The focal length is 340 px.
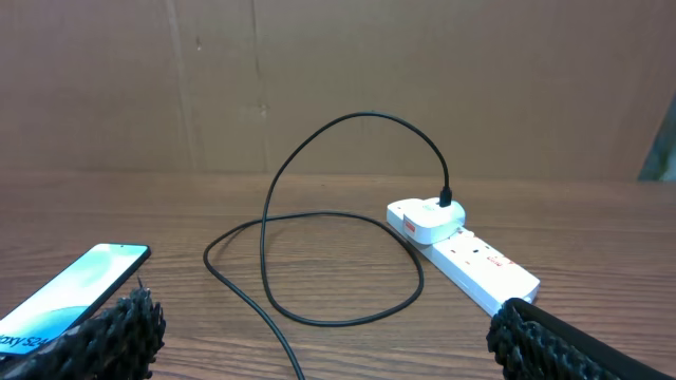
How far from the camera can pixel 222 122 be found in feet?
2.030

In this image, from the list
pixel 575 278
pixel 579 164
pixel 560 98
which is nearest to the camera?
pixel 575 278

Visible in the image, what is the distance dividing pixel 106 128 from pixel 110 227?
260 millimetres

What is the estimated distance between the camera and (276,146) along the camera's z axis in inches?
24.76

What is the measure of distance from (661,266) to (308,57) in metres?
0.543

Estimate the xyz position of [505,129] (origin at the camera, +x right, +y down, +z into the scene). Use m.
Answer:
(0.290, -0.101, 0.580)

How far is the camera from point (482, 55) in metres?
0.534

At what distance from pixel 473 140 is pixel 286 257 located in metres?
0.385

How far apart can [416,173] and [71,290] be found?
522 millimetres

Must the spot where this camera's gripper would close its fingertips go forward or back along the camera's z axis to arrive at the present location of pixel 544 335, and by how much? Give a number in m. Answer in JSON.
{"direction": "back", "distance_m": 0.018}

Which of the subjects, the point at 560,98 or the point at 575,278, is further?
the point at 560,98

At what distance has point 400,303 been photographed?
1.129ft

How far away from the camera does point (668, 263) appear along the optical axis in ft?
1.293

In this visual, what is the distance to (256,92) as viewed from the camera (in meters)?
0.590

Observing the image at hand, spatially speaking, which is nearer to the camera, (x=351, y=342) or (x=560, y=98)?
(x=351, y=342)

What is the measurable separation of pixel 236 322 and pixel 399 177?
0.388 m

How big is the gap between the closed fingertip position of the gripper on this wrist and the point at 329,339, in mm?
234

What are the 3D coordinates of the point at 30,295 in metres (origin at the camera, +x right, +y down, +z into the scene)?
(-0.325, 0.113, 0.362)

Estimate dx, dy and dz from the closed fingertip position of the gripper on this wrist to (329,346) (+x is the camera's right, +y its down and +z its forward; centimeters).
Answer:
(-0.5, 10.3, 20.4)

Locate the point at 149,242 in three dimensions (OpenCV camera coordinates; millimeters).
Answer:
(-244, 70, 448)

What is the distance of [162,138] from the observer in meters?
0.641

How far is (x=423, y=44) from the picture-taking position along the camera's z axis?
1.756ft

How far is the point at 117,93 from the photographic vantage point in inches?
24.05

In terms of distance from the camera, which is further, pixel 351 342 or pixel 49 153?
pixel 49 153

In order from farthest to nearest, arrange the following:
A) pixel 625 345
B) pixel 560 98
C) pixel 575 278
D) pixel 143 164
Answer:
pixel 143 164 → pixel 560 98 → pixel 575 278 → pixel 625 345

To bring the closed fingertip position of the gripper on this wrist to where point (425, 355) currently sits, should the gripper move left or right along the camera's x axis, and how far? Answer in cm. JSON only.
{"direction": "right", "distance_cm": 7.7}

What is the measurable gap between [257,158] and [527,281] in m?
0.478
